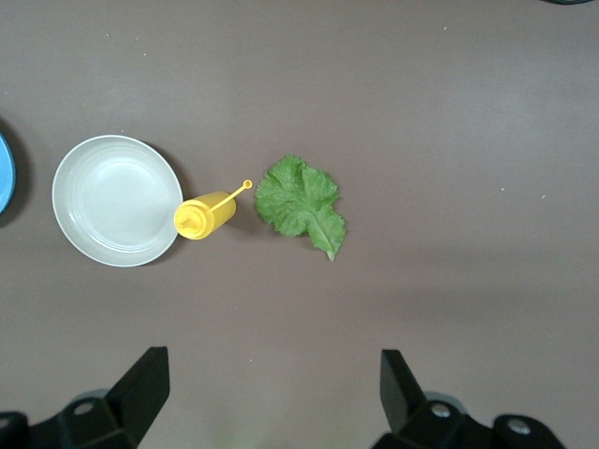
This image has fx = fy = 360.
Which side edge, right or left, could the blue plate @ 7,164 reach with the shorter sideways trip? left
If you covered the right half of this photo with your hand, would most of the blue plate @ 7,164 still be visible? yes
